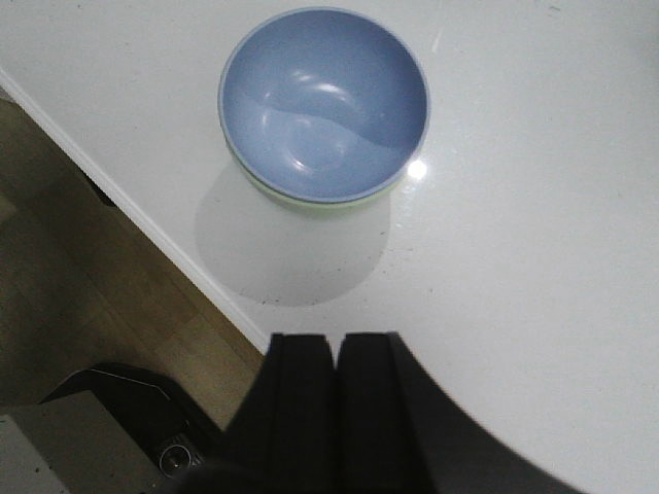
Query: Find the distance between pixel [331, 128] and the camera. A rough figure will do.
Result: 0.38 metres
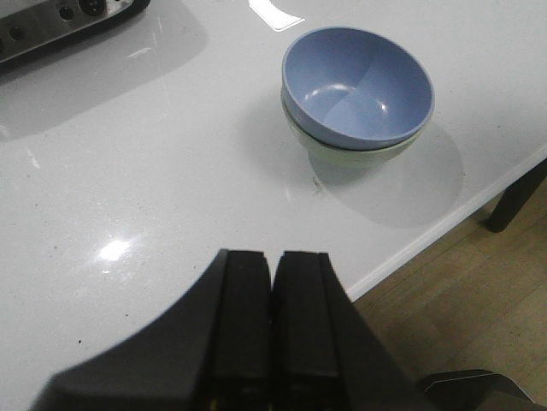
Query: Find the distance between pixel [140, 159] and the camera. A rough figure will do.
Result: 0.42 metres
